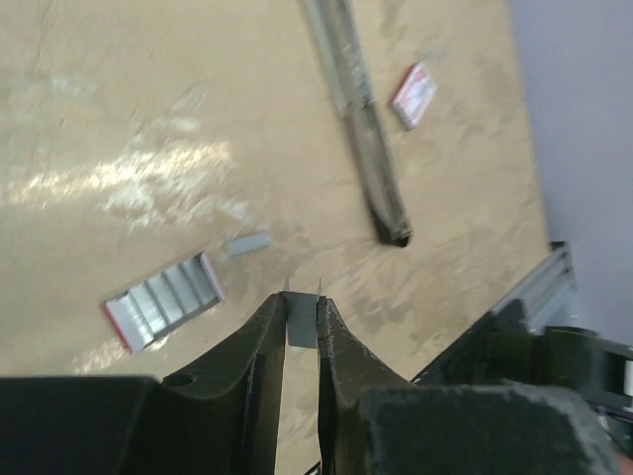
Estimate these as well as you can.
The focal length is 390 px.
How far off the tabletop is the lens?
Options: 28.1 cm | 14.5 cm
28.1 cm
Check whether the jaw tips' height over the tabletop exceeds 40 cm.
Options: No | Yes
No
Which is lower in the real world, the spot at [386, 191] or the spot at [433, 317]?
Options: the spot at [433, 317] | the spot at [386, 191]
the spot at [433, 317]
